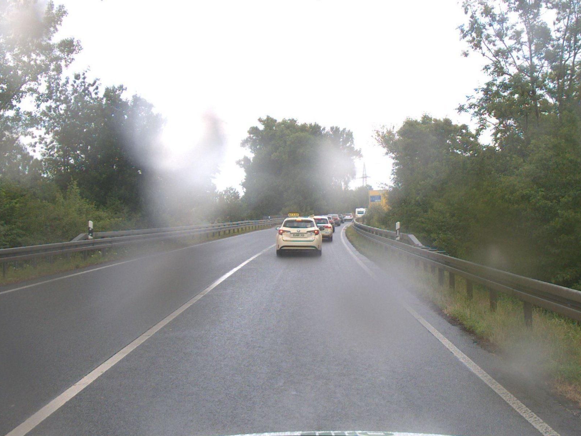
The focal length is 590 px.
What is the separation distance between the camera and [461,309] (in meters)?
8.76

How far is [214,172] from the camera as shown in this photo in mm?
44591

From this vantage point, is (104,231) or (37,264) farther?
(104,231)

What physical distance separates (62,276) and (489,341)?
432 inches

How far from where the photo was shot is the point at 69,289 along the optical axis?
12193 mm

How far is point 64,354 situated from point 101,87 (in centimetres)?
3135

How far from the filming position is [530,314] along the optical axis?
8.82 meters

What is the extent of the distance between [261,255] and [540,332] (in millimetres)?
16451

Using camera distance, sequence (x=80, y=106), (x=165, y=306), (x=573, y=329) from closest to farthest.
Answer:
1. (x=573, y=329)
2. (x=165, y=306)
3. (x=80, y=106)

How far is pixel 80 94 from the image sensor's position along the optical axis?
33.7m

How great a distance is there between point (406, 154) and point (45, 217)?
21.8 meters

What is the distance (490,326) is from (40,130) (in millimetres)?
31515

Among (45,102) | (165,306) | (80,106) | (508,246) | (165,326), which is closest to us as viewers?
(165,326)

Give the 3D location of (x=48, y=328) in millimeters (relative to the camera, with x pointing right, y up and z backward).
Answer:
(-3311, -1438, -8181)

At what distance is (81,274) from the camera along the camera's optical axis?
15.1 metres

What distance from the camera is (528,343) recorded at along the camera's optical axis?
20.9 ft

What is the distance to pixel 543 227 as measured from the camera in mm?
9955

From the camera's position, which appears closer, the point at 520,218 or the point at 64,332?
the point at 64,332

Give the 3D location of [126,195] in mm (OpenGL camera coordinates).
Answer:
(-8761, 1150, -31746)

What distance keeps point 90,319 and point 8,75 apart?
21950 mm

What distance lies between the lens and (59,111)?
33815 millimetres

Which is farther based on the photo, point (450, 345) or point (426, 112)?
point (426, 112)

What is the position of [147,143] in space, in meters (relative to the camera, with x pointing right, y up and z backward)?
(-8.29, 4.12, -34.57)
